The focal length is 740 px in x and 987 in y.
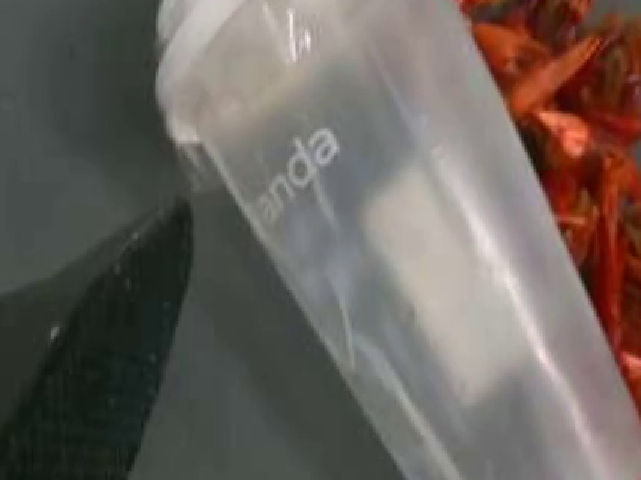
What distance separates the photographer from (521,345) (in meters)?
0.17

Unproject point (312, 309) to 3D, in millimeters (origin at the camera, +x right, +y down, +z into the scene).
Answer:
(-1, 12, 180)

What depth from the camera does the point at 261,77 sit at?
166 millimetres

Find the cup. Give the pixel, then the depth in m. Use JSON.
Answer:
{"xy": [394, 214], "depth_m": 0.170}

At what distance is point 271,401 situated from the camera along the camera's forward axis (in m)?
0.21

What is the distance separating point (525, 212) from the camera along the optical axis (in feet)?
0.58

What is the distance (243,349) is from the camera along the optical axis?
8.42 inches

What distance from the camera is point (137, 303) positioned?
4.09 inches

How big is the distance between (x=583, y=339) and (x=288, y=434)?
82 mm

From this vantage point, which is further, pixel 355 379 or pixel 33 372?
pixel 355 379

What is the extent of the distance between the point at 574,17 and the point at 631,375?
12.7cm

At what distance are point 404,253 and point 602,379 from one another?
5.5 cm

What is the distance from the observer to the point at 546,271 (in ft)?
0.58

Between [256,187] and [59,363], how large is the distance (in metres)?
0.09

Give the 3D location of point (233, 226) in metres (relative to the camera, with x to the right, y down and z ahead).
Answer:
(-0.025, -0.004, 0.229)

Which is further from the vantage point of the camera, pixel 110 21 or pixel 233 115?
pixel 110 21

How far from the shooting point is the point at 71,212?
21.0 centimetres

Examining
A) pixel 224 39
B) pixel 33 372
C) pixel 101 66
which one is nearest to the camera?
pixel 33 372
